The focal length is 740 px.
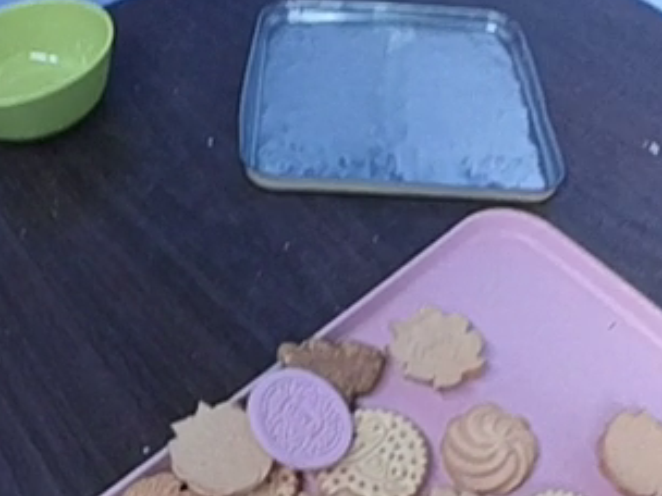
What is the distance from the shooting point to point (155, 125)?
44.0cm

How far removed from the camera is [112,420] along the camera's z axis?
0.312 meters

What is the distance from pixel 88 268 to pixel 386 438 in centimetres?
17.6

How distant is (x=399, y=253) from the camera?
383 millimetres

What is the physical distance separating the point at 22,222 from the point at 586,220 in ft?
1.036

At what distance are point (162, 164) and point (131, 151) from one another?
2.3 centimetres

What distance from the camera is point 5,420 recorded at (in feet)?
1.009

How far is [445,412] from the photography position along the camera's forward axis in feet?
1.044

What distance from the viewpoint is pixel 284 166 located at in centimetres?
41.6

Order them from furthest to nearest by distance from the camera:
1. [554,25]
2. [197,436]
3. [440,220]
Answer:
1. [554,25]
2. [440,220]
3. [197,436]

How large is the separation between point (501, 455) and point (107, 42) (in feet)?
1.024

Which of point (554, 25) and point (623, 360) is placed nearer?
point (623, 360)

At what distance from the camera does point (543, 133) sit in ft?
1.461

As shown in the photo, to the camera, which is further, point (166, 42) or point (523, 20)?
point (523, 20)

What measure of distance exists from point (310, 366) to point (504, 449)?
0.293ft

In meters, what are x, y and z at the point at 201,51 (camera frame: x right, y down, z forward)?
(-0.087, -0.136, 0.491)

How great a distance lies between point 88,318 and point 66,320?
0.011 meters

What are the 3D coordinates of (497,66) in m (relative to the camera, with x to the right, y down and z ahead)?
(0.114, -0.125, 0.489)

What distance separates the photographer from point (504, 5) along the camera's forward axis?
55.1 cm

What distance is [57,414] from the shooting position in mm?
312

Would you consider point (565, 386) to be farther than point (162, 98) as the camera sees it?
No

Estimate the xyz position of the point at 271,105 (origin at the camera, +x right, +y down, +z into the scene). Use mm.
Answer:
(-36, -88, 450)

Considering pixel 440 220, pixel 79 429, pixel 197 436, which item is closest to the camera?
pixel 197 436
